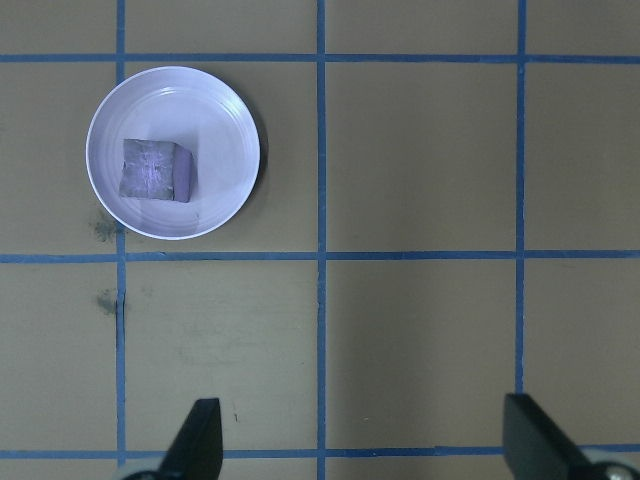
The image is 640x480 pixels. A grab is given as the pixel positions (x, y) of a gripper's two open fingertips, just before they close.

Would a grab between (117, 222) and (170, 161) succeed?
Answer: No

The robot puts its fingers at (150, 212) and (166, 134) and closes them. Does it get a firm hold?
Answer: Yes

